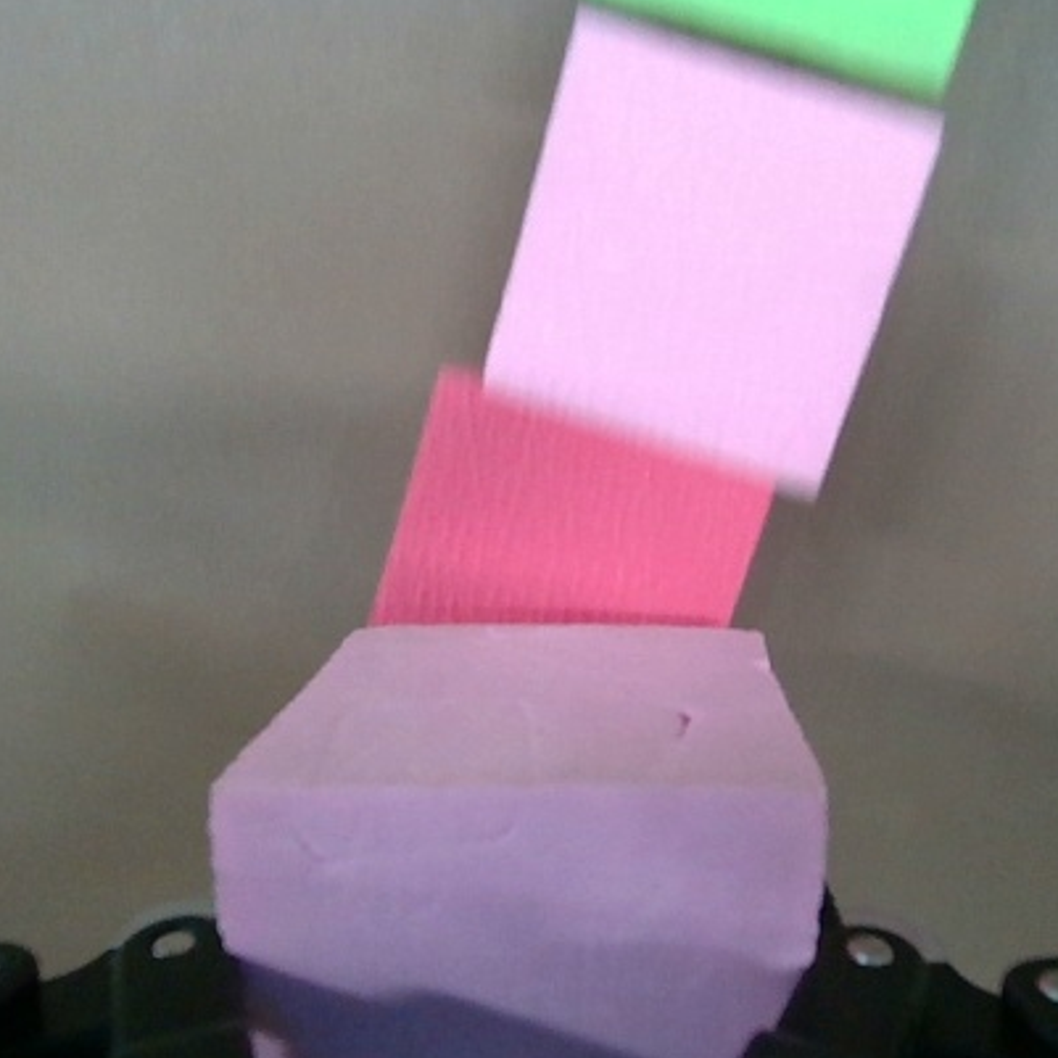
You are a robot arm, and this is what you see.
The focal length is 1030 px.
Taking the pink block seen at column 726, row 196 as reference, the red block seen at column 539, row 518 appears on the left side in the photo.
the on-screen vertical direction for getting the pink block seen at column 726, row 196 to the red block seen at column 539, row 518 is down
